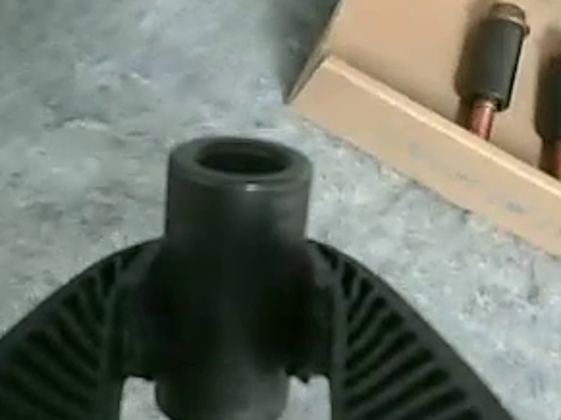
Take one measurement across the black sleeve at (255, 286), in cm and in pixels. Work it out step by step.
Real size ≈ 2.5 cm
Endpoints: (135, 286), (328, 286)
Size in the image = 328 - 135 = 193 px
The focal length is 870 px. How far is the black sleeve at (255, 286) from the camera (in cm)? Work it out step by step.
Distance = focal length × real size / size in the image = 870 × 2.5 / 193 = 11.3 cm
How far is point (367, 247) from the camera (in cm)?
32.5
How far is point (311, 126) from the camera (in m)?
0.34
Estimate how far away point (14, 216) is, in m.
0.30
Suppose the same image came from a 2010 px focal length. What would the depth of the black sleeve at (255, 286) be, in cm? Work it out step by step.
Distance = focal length × real size / size in the image = 2010 × 2.5 / 193 = 26.0 cm
